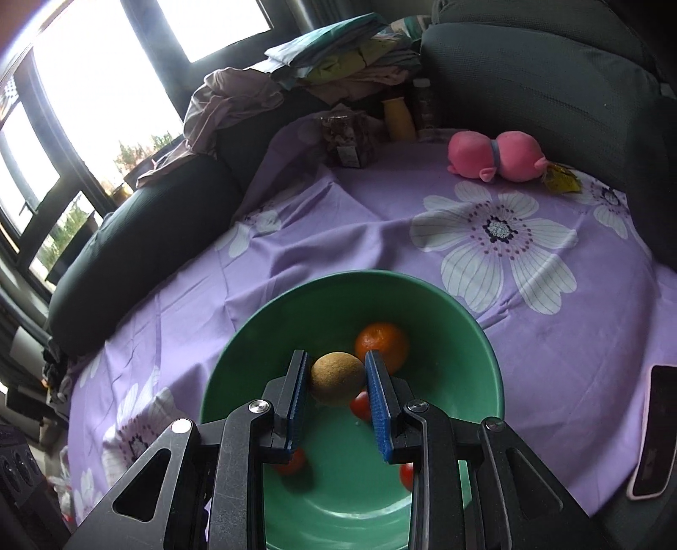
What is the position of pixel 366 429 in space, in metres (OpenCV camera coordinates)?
(0.023, 0.110, 0.186)

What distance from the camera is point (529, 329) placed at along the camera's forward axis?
0.188 meters

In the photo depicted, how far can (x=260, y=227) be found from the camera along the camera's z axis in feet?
1.410

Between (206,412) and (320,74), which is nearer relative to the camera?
(206,412)

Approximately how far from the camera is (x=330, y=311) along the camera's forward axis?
0.709ft

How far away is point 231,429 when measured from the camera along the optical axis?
0.214ft

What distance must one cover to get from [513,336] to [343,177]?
1.335 ft

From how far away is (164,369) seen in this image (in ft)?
0.954

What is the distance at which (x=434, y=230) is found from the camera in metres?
0.294

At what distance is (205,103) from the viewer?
41.4 cm

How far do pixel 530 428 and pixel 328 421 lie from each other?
166 millimetres

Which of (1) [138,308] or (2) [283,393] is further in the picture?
(1) [138,308]

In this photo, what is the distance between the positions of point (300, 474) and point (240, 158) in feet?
1.877

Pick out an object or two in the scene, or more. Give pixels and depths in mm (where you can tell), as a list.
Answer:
- phone (653, 427)
- pink plush toy (495, 154): 311 mm
- yellow bottle (400, 118): 490 mm

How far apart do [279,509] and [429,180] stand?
0.470m

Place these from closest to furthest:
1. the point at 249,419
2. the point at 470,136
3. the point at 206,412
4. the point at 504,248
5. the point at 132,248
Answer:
1. the point at 249,419
2. the point at 206,412
3. the point at 504,248
4. the point at 470,136
5. the point at 132,248

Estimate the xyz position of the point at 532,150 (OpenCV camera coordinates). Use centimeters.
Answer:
(29.2, -21.1, 26.9)

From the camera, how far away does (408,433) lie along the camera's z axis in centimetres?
7.1
